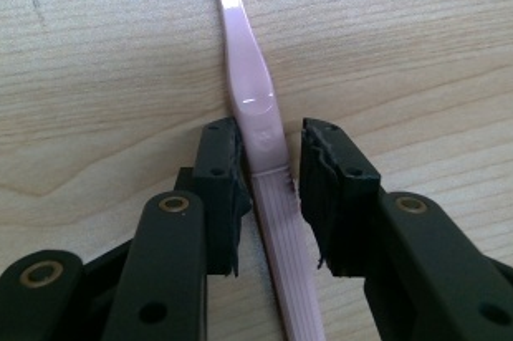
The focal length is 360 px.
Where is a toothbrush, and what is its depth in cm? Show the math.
Position in the image: (255, 111)
Opposite edges: (245, 148), (285, 139)
Span in the image = √((285 − 245)² + (148 − 139)²) = 41 px
Actual span ≈ 1.1 cm
Distance = focal length × actual span / span in the image = 360 × 1.1 / 41 = 9.7 cm
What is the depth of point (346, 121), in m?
0.110
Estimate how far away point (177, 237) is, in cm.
6.2
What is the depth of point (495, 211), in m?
0.124
